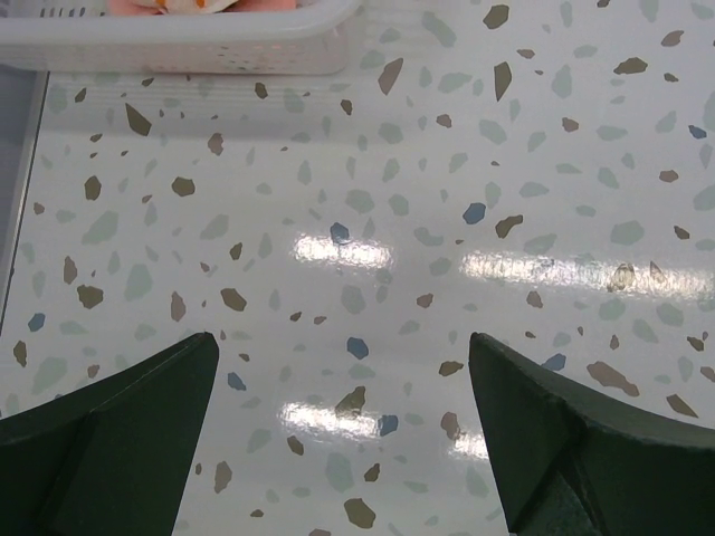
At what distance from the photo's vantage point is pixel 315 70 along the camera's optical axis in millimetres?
289

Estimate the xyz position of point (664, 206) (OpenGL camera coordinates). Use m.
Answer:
(0.181, 0.040, -0.260)

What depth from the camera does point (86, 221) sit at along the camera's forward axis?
0.326 meters

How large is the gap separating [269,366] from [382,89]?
203mm

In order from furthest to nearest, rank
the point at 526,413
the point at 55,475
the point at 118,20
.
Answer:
the point at 118,20, the point at 526,413, the point at 55,475

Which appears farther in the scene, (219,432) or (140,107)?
(140,107)

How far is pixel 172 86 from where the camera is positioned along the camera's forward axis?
32.5 cm

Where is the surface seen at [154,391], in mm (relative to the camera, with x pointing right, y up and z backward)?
(-50, -29, -104)

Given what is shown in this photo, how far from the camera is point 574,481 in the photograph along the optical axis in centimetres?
7.7

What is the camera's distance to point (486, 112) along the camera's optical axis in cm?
28.4

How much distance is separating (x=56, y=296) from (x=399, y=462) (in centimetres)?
27.8

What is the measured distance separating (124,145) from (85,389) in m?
0.288

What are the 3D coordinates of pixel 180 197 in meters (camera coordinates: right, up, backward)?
(-0.134, 0.054, -0.315)

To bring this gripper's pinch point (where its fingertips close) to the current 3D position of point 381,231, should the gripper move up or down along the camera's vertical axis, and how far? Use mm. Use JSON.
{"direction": "up", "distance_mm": 51}

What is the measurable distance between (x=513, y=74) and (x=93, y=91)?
1.033 ft

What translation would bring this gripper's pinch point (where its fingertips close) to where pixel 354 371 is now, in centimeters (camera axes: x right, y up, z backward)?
(0.2, -4.0, -13.2)

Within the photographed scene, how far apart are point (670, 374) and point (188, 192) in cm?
33.3

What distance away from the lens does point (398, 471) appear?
0.885 feet

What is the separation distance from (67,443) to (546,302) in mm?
252

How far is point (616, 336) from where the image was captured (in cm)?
25.7

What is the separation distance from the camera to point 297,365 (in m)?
0.287

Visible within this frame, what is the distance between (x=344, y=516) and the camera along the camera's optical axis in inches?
10.72

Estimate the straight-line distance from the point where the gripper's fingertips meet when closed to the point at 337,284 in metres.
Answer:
0.142

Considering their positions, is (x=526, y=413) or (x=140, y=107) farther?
(x=140, y=107)

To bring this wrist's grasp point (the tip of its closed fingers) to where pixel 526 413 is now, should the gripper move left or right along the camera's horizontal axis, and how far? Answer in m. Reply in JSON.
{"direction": "right", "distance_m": 0.045}

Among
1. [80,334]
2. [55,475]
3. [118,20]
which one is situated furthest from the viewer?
[80,334]

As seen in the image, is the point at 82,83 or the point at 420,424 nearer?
the point at 420,424
